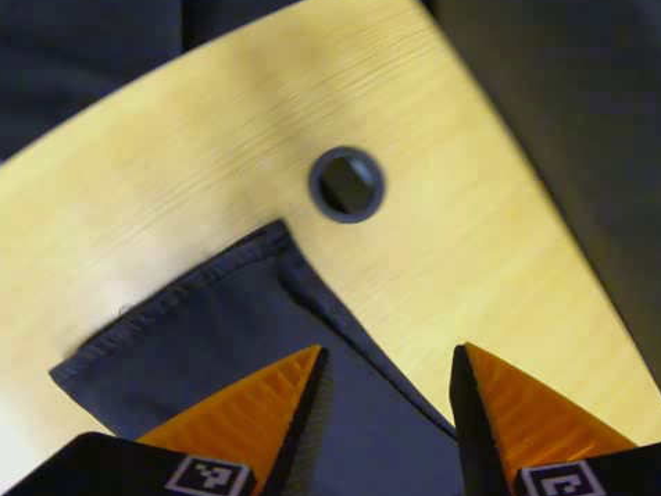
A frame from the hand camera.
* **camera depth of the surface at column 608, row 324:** 40.2 centimetres
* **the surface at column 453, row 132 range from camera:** 35.2 centimetres
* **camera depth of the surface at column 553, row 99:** 28.9 centimetres
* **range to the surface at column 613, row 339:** 40.3 centimetres
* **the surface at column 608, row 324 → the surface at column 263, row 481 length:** 44.6 centimetres
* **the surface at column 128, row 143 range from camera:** 29.0 centimetres
